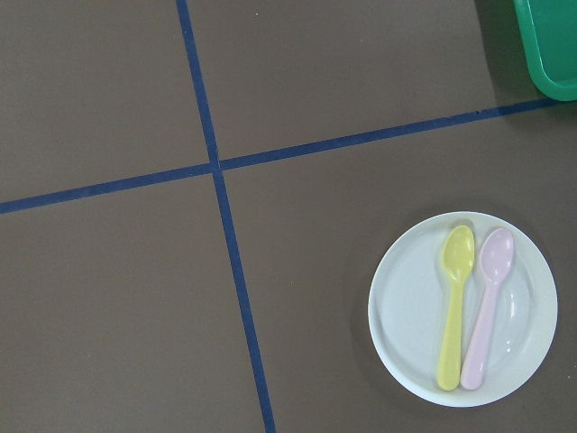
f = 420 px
(1) depth of the plate at (406, 312)
(Unit: millimeters)
Solution: 408 mm
(2) the depth at point (183, 229), in millimeters?
Solution: 398 mm
(3) Looking at this photo, what's the depth of point (171, 116), in millimeters?
Solution: 396 mm
(4) please estimate depth for point (378, 395)
(Unit: millimeters)
Solution: 413 mm
